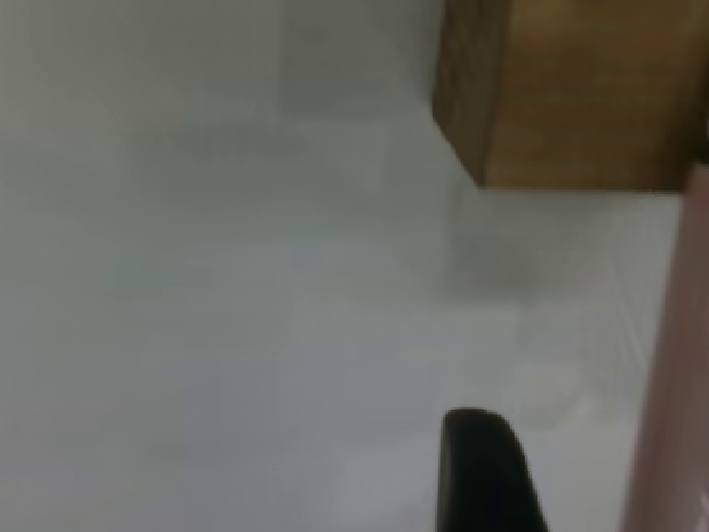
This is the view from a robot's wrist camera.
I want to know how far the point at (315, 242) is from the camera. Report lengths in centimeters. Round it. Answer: 17 cm
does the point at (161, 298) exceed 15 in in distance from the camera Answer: no
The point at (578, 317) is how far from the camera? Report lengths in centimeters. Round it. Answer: 18 cm
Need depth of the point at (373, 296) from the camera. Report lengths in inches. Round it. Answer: 7 in
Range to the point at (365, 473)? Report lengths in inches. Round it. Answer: 7 in
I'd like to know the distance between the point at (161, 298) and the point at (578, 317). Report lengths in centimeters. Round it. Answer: 7 cm
